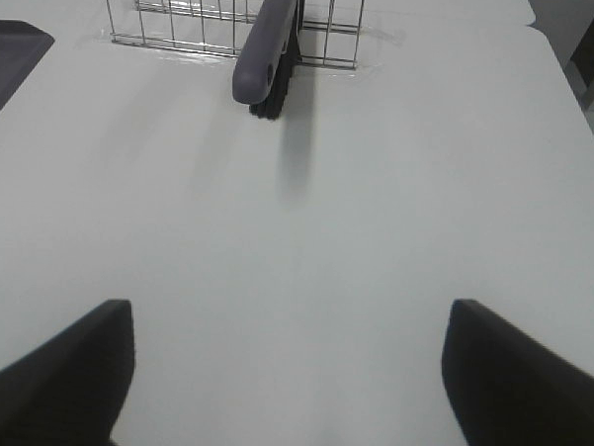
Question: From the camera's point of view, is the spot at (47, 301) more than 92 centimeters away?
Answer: no

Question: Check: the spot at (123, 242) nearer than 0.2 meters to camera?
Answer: no

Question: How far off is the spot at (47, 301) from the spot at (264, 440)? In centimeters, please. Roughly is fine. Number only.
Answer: 19

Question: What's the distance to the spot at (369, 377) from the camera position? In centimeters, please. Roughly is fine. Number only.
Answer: 36

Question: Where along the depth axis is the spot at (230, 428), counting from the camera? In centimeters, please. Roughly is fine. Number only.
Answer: 34

